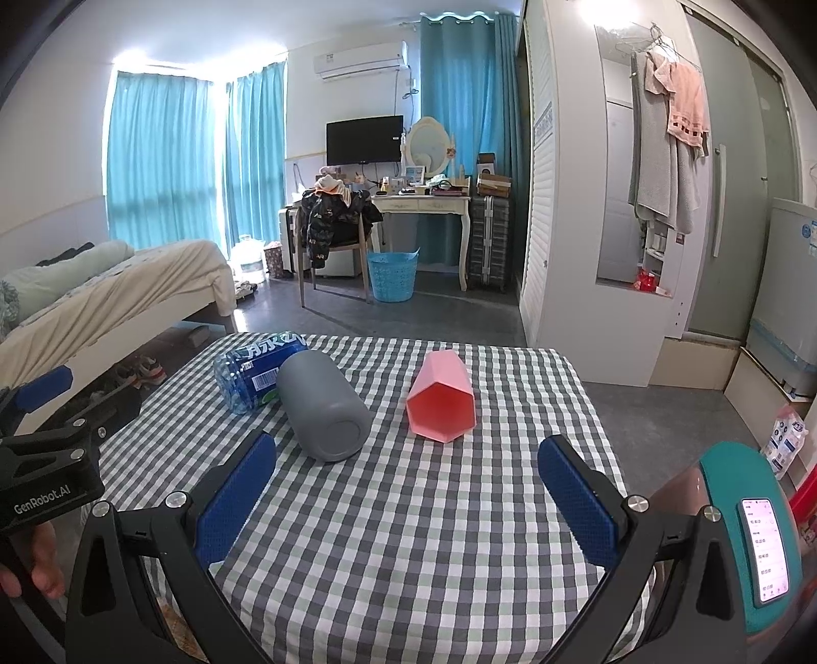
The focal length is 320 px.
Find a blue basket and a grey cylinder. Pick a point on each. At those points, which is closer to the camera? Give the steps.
Blue basket: pixel (392, 270), depth ≈ 199.6 cm
Grey cylinder: pixel (330, 420), depth ≈ 24.9 cm
Compare the depths: 24.9 < 199.6
Closer: grey cylinder
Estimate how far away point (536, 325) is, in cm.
123.5
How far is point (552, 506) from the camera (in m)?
0.22
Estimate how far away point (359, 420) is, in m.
0.26
